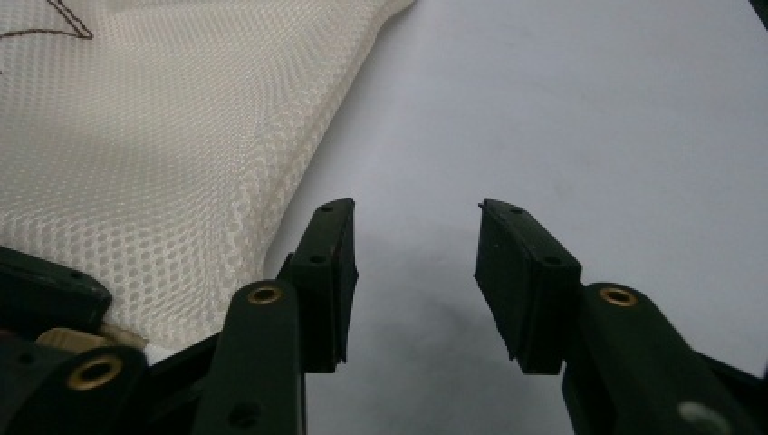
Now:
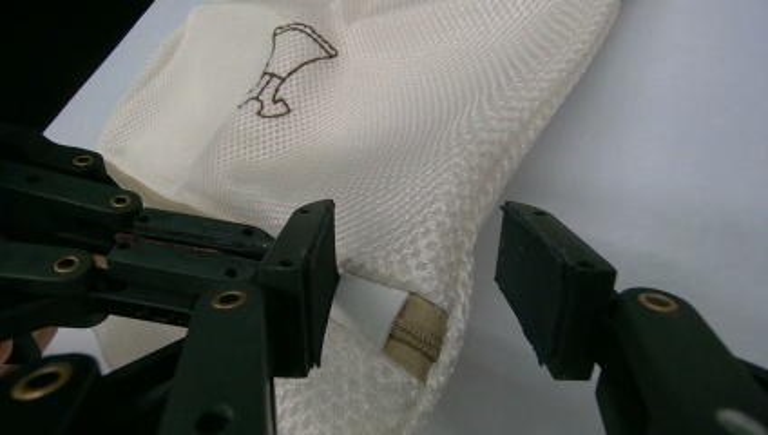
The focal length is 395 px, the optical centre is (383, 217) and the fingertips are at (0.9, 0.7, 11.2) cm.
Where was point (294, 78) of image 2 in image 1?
[19, 41]
